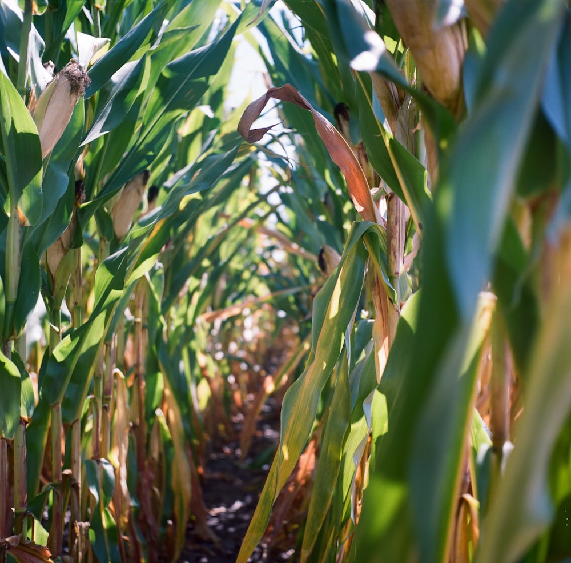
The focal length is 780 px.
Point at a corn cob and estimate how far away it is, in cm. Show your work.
Location: (58, 104)
Endpoints: (42, 157), (76, 61)
Span in the image = √((76 - 42)² + (157 - 61)²) = 102 px
Real span ≈ 19.5 cm
Distance = focal length · real span / span in the image = 780 · 19.5 / 102 = 149.1 cm
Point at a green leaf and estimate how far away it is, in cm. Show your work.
Location: (171, 105)
Endpoints: (104, 192), (237, 21)
Span in the image = √((237 - 104)² + (192 - 21)²) = 217 px
Real span ≈ 49.9 cm
Distance = focal length · real span / span in the image = 780 · 49.9 / 217 = 179.4 cm
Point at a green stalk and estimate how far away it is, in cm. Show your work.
Location: (76, 424)
Endpoints: (76, 248), (76, 559)
Span in the image = 559 - 248 = 311 px
Real span ≈ 69.1 cm
Distance = focal length · real span / span in the image = 780 · 69.1 / 311 = 173.3 cm
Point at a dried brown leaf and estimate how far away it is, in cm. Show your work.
Location: (329, 141)
Endpoints: (260, 96), (381, 219)
Span in the image = √((381 - 260)² + (219 - 96)²) = 173 px
Real span ≈ 33.2 cm
Distance = focal length · real span / span in the image = 780 · 33.2 / 173 = 149.7 cm
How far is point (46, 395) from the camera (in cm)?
164.6
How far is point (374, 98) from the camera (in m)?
1.423
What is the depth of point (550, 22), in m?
0.962
